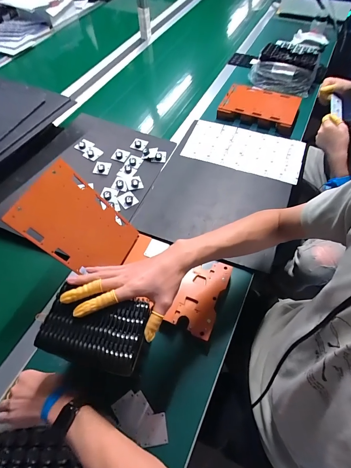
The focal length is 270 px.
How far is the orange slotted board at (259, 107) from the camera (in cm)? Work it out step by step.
Endpoints: (223, 98), (297, 117)
Real span: about 26.3 cm
Span in the image = sqrt((297 - 223)^2 + (117 - 98)^2) = 76 px
Distance from the camera = focal length * real span / span in the image = 270 * 26.3 / 76 = 93.4 cm
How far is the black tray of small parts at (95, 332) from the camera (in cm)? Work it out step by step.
Endpoints: (45, 318), (144, 343)
Real span: about 14.8 cm
Span in the image = sqrt((144 - 45)^2 + (343 - 318)^2) = 102 px
Distance from the camera = focal length * real span / span in the image = 270 * 14.8 / 102 = 39.2 cm
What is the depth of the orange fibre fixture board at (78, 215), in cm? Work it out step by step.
Endpoints: (33, 182), (121, 263)
Real span: about 24.3 cm
Span in the image = sqrt((121 - 33)^2 + (263 - 182)^2) = 120 px
Distance from the camera = focal length * real span / span in the image = 270 * 24.3 / 120 = 54.7 cm
